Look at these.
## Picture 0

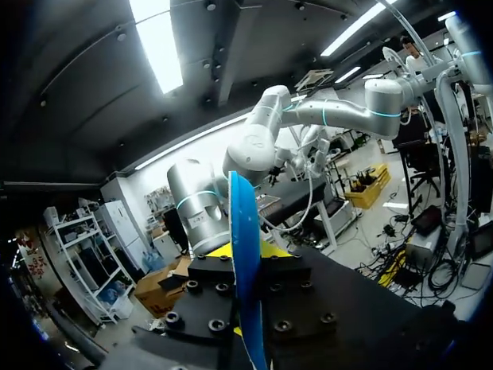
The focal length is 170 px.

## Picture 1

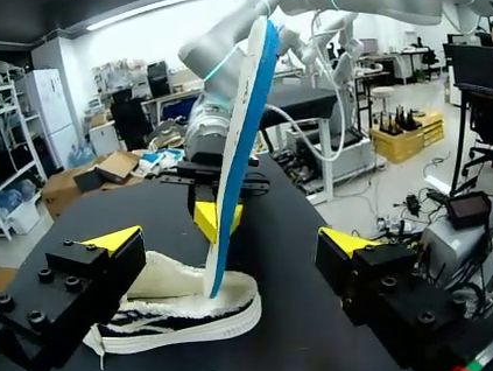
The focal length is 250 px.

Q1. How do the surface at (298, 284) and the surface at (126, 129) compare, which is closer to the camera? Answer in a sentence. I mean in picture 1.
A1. The surface at (298, 284) is nearer.

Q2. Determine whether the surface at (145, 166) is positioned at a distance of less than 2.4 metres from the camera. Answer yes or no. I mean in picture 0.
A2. no

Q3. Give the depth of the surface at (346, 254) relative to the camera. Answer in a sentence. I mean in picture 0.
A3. Its depth is about 1.32 metres.

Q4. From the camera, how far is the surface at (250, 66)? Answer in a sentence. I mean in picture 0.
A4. It's about 3.31 metres away.

